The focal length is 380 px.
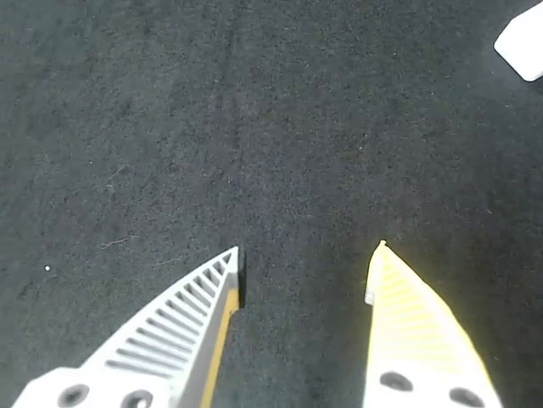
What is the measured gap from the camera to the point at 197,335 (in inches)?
3.52

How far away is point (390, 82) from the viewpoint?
20.8 centimetres

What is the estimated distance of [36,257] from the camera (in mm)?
198

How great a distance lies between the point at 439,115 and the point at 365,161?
0.151ft

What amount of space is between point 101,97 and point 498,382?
0.243 metres

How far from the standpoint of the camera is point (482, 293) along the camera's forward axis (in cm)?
17.6

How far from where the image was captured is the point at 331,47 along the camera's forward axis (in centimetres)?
21.7

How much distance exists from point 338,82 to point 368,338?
0.131 metres

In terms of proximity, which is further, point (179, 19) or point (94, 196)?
point (179, 19)

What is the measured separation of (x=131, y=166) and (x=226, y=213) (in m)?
0.059

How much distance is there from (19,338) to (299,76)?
195 millimetres

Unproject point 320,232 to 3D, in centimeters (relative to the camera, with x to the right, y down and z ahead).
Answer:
(2.8, 1.6, 18.9)

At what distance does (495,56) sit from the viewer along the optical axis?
0.680 ft

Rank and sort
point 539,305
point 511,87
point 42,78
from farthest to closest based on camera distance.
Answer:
point 42,78 > point 511,87 > point 539,305

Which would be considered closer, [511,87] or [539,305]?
[539,305]

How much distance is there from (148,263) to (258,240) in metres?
0.056

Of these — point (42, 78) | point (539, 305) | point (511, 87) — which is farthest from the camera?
point (42, 78)

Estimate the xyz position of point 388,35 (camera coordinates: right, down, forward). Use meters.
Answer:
(0.070, -0.091, 0.216)

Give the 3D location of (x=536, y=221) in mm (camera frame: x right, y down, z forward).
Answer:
(129, 11, 182)

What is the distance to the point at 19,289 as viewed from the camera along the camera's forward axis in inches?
7.64

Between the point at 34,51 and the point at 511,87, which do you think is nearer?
the point at 511,87

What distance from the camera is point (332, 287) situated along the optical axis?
0.597 ft

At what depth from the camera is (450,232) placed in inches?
7.26
